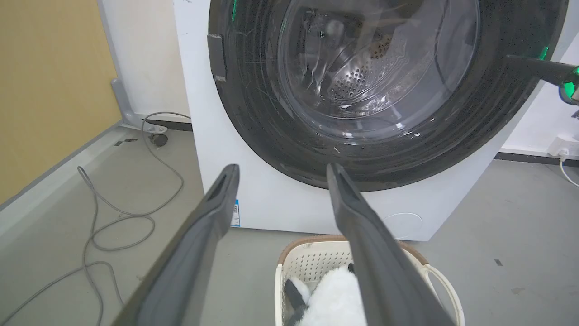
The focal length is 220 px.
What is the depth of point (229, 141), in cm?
43.9
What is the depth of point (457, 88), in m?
0.368
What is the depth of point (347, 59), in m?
0.386
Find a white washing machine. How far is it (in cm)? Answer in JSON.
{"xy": [364, 84], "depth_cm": 40.9}
